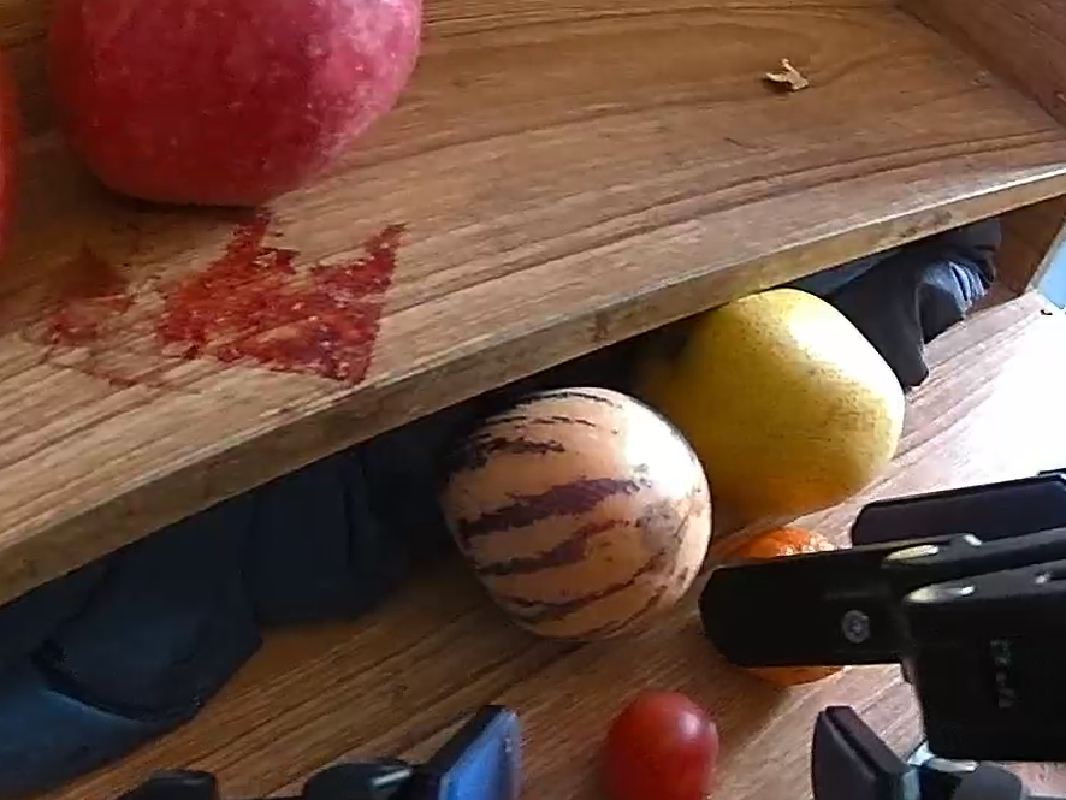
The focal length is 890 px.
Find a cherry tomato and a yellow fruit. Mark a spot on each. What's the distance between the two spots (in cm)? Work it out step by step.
Cherry tomato: at (662, 741), depth ≈ 16.0 cm
Yellow fruit: at (789, 410), depth ≈ 18.5 cm
Offset across the image ≈ 6.9 cm
Depth offset = 18.5 - 16.0 = 2.5 cm
Distance = sqrt(offset across the image^2 + depth offset^2) = sqrt(6.9^2 + 2.5^2) = 7.3 cm
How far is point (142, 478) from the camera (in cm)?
11.0
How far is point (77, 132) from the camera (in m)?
0.116
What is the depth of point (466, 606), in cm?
18.7
